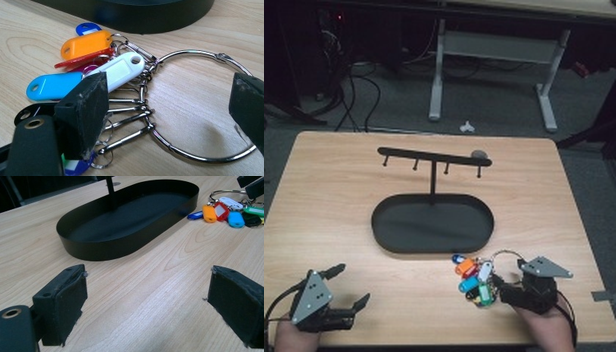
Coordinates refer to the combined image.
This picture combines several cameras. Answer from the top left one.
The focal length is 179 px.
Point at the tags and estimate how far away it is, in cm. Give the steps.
Pixel: (85, 44)
Endpoints: (61, 52), (111, 37)
Size in pixels = √((111 − 61)² + (52 − 37)²) = 52 px
Actual size ≈ 4.6 cm
Distance from the camera = focal length × actual size / size in pixels = 179 × 4.6 / 52 = 15.8 cm
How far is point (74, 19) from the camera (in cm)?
18.5
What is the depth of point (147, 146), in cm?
11.2
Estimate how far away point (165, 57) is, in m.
0.15
